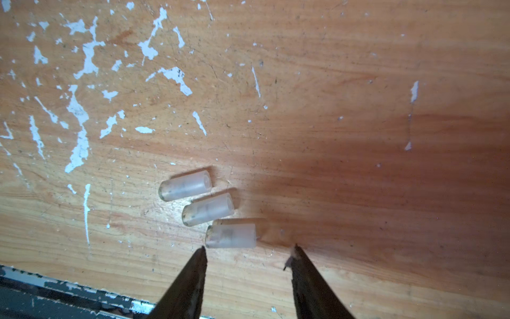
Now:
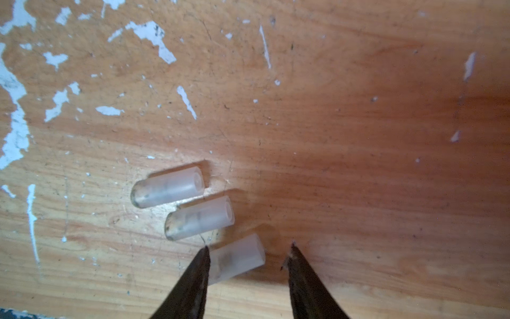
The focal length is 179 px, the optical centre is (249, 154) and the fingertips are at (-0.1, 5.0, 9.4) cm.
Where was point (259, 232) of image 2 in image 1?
[253, 222]
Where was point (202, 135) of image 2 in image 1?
[210, 147]
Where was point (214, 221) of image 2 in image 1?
[218, 212]
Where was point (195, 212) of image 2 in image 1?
[204, 204]
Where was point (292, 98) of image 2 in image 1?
[277, 119]
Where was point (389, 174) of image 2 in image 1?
[356, 176]
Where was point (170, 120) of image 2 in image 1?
[187, 136]
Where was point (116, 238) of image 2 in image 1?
[146, 225]
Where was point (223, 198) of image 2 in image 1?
[225, 194]
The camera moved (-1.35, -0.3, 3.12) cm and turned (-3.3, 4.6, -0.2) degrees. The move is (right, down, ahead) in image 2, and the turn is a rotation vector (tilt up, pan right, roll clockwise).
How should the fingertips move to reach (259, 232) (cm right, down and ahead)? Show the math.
Match in image 1: (253, 222)
Lens distortion: small
Corrected for the turn = (253, 222) rotated by (3.3, -4.6, 0.2) degrees = (238, 211)
Shift in x = 238 - 259 = -21 px
Pixels from centre = 238 - 249 = -11 px
Depth = (focal length × move right - pixels from centre × move ahead) / shift = (179 × (-1.35) - (-11) × 3.12) / (-21) = (-241.65 - (-34.32)) / (-21) = -207.33 / (-21) = 9.9 cm
Right of the camera ≈ 0.6 cm
Down from the camera ≈ 4.0 cm
Offset = (right, down, depth) - fingertips = (0.6, 4.0, 9.9) - (-0.1, 5.0, 9.4) = (0.7, -1.0, 0.5) cm
Between the fingers? maybe
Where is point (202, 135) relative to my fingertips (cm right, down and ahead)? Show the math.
Match in image 1: (210, 147)
Lens distortion: small
Corrected for the turn = (210, 147) rotated by (3.3, -4.6, 0.2) degrees = (194, 136)
Shift in x = 194 - 202 = -8 px, too small to triangulate
Depth by eye ≈ 10.3 cm
Right of the camera = (x - centre x) × depth / focal length = (202 - 249) × 10.3 / 179 = -2.7 cm
Down from the camera = (y - centre y) × depth / focal length = (135 - 154) × 10.3 / 179 = -1.1 cm
Offset = (right, down, depth) - fingertips = (-2.7, -1.1, 10.3) - (-0.1, 5.0, 9.4) = (-2.6, -6.1, 0.9) cm
Between the fingers? no
